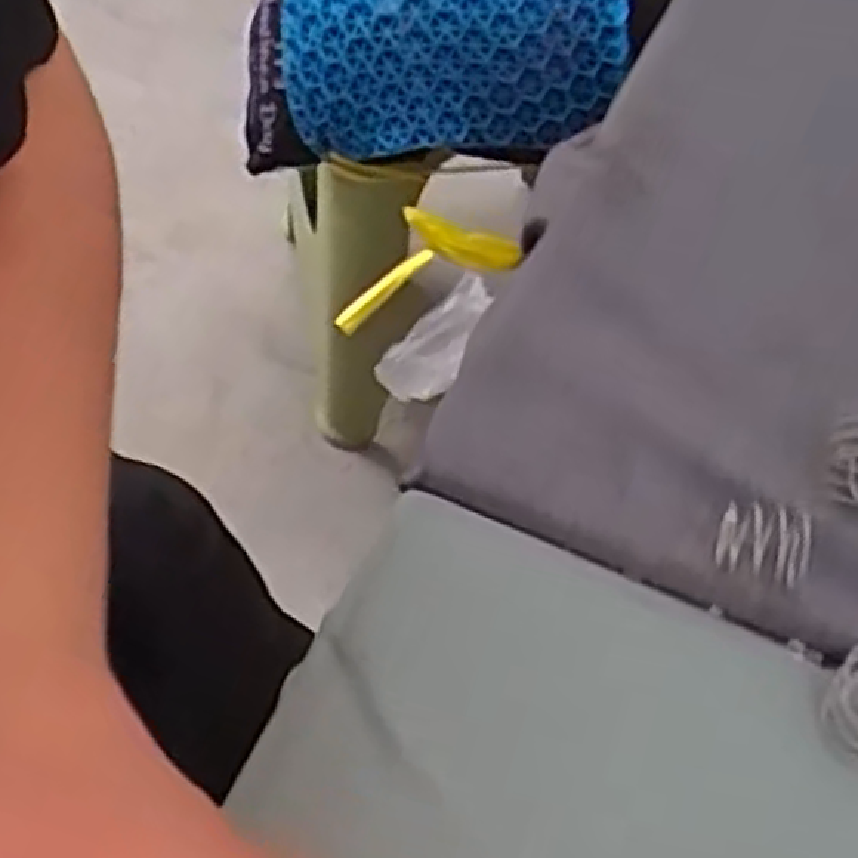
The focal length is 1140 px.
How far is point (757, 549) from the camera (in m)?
0.31
